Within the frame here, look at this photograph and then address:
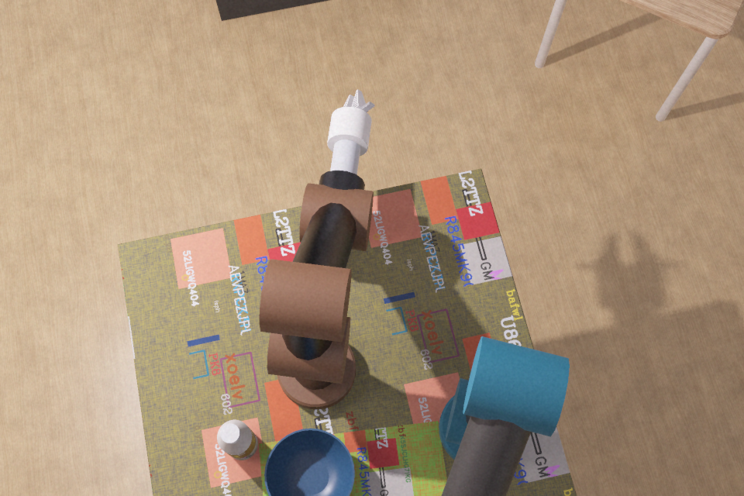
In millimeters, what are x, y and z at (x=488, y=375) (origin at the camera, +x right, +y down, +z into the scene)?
(141, 154, 1078)

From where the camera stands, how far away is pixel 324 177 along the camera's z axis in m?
1.53

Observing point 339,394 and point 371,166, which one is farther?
point 371,166

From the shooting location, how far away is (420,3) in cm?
269.2

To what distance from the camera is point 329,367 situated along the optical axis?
132.4 cm

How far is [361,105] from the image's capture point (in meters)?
1.59

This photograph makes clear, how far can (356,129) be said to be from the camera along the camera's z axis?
1.56 m

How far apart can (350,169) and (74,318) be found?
1164 mm

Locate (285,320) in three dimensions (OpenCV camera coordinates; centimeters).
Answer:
(-11.6, 9.8, 120.1)

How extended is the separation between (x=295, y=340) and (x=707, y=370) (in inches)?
57.28

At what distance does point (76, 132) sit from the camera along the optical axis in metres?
2.55

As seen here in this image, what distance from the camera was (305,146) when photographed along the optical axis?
8.315 feet

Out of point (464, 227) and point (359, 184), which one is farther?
point (464, 227)

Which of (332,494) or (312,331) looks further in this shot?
(332,494)

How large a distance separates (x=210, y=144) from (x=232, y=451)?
1.31 metres

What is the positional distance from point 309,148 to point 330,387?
3.773 ft

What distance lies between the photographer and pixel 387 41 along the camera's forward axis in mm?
2648
